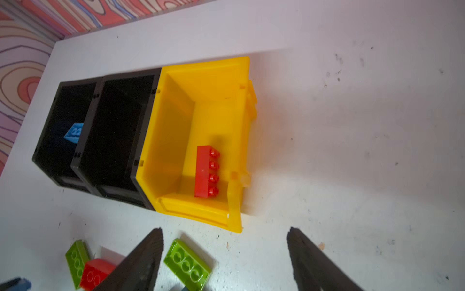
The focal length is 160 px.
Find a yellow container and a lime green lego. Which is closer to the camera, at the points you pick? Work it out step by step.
Yellow container: at (204, 111), depth ≈ 27.2 cm
Lime green lego: at (183, 262), depth ≈ 21.6 cm
Compare the depths: 21.6 < 27.2
Closer to the camera: lime green lego
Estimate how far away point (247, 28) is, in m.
0.290
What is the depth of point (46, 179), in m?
0.385
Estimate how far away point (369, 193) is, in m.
0.178
